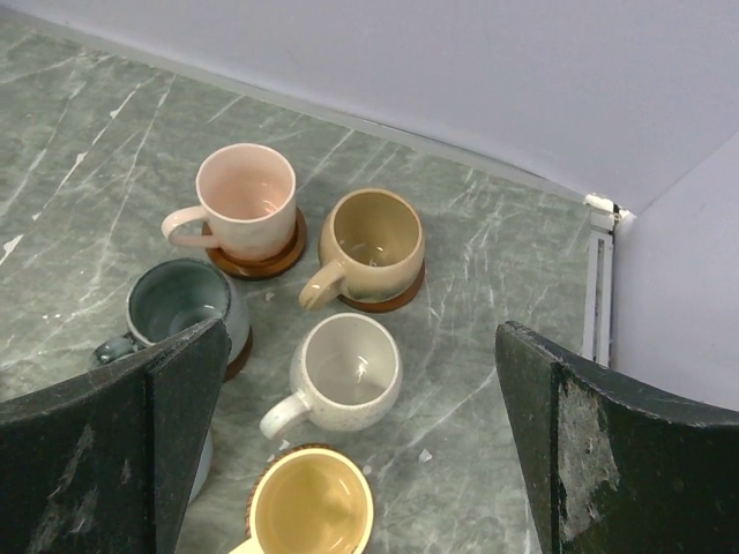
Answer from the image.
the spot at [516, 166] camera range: 601mm
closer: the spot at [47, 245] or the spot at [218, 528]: the spot at [218, 528]
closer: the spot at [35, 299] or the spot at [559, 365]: the spot at [559, 365]
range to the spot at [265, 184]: 459mm
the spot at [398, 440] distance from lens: 425mm
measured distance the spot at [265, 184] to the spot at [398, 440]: 283mm
